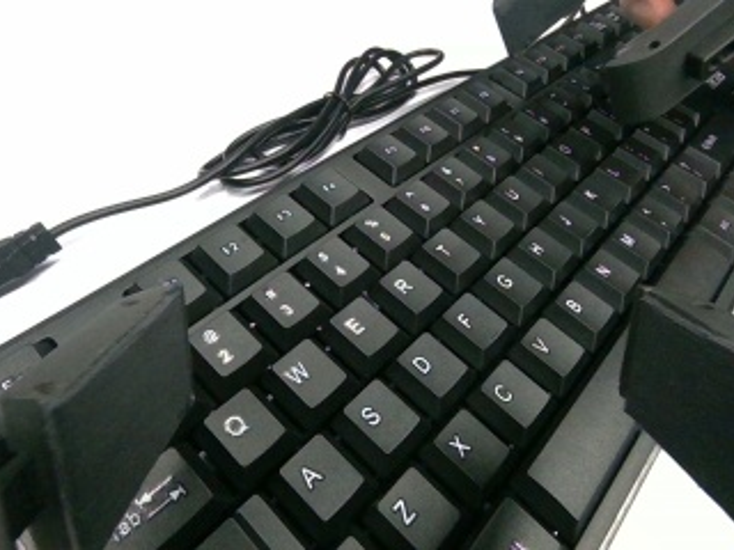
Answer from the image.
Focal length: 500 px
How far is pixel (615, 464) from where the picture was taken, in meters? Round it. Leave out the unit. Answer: 0.12
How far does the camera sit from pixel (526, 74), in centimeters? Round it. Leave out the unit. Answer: 21
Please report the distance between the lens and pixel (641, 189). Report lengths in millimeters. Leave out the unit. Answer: 183
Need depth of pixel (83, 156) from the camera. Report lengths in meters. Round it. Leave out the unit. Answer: 0.18
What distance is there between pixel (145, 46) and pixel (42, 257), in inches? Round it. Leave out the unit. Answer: 5
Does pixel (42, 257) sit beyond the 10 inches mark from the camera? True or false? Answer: False.
